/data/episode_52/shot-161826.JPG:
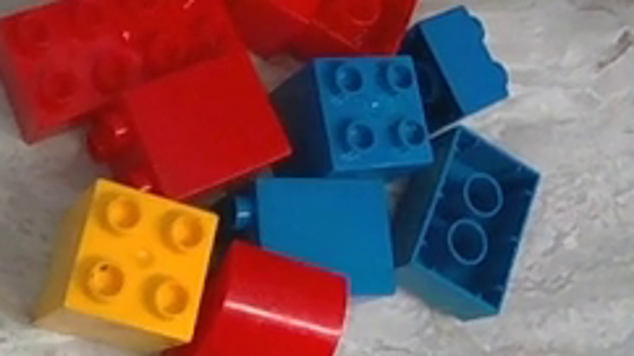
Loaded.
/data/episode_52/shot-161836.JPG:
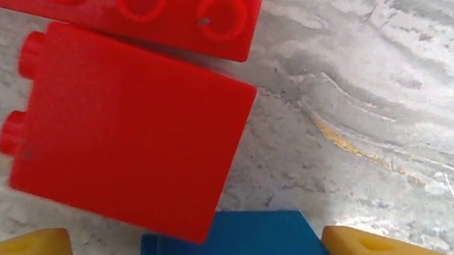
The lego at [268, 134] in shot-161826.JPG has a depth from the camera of 0.28 m.
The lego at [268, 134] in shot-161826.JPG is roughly 0.03 m across.
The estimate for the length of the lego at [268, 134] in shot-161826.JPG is 0.05 m.
